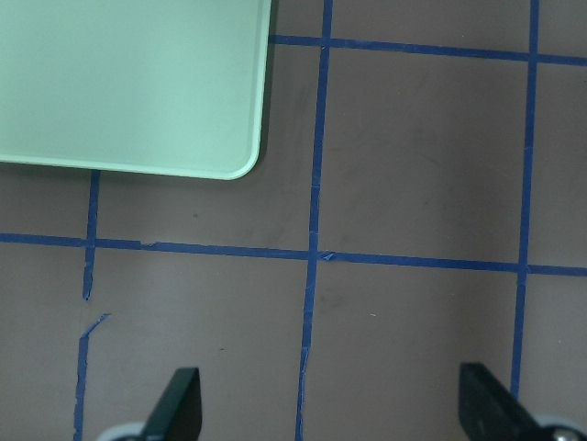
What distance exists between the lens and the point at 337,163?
48.0 centimetres

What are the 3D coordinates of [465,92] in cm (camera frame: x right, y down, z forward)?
(19.4, -14.7, 48.2)

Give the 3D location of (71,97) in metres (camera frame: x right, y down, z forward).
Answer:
(-0.245, -0.136, 0.465)

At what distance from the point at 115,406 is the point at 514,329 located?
46.2cm

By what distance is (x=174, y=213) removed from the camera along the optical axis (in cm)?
47.5

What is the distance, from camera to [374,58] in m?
0.479

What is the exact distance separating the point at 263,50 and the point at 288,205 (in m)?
0.171

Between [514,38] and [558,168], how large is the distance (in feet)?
0.515

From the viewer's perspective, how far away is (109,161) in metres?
0.470

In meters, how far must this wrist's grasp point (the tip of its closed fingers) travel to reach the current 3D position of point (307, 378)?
0.344

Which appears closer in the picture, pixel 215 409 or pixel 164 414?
pixel 164 414

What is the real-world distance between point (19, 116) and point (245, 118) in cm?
24.7

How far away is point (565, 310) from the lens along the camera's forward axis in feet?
1.608

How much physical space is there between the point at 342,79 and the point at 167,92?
195 mm

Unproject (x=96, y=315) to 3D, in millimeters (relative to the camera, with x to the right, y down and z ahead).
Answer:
(-221, 104, 475)

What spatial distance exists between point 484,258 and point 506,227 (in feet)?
0.143

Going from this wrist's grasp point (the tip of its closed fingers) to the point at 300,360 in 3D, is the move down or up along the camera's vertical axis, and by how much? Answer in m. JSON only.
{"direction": "down", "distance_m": 0.099}

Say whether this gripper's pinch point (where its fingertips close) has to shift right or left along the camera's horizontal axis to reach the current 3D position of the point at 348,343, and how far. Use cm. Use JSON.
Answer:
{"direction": "right", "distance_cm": 4.8}

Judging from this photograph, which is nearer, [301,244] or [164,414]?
[164,414]

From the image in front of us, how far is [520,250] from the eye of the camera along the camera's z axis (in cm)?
48.8

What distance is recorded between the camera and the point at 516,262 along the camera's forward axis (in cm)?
48.8

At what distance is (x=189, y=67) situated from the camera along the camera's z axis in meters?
0.471

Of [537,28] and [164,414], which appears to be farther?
[537,28]

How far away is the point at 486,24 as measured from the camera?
482 mm

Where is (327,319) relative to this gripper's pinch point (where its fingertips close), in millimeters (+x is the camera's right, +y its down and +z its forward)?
(25, 52, 322)
